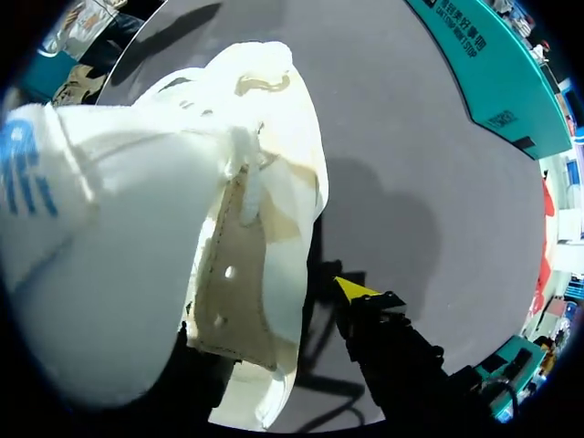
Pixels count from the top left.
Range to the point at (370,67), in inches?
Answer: I'd estimate 6.2 inches.
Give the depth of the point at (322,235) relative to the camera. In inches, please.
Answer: Depth: 6.0 inches.
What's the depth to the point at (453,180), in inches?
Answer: Roughly 5.9 inches from the viewpoint.
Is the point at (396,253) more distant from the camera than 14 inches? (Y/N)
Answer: N
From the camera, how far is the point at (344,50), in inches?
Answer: It's about 6.3 inches away.
